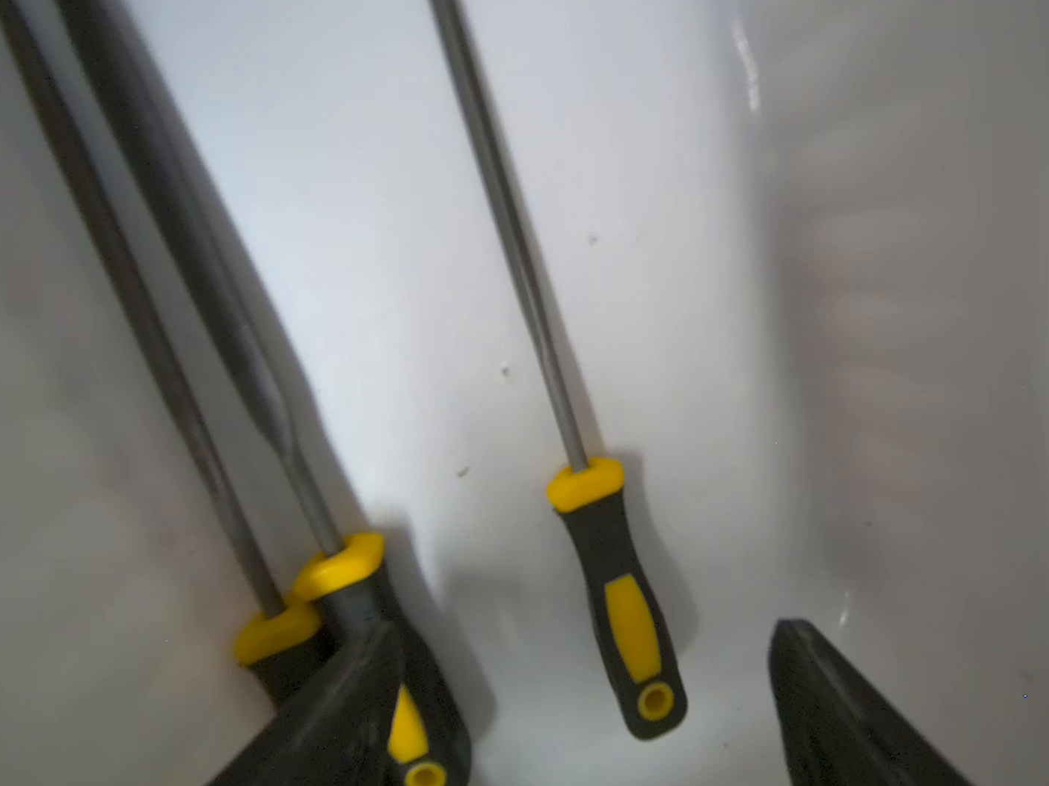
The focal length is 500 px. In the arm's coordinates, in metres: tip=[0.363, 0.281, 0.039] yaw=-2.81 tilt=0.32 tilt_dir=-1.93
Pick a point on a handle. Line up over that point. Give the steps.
Handle: at (629, 627)
Spot straight below the gripper: (582, 602)
Offset right in the picture: about 0.010 m
Offset up in the picture: about -0.005 m
Picture right, in the arm's axes = (cos(yaw), sin(yaw)) = (cos(-2.81), sin(-2.81)) = (-0.946, -0.326)
Picture up, in the arm's axes = (-sin(yaw), cos(yaw)) = (0.326, -0.946)
Move = offset right * picture right + offset up * picture up = 0.010 * (-0.946, -0.326) + (-0.005) * (0.326, -0.946) = (-0.011, 0.001) m
New position = tip + move = (0.363, 0.281) + (-0.011, 0.001) = (0.352, 0.282) m
Length of the move = sqrt((-0.011)^2 + 0.001^2) = 0.011 m
Lined up before the move (within 0.02 m)? 0.011 < 0.02, so yes
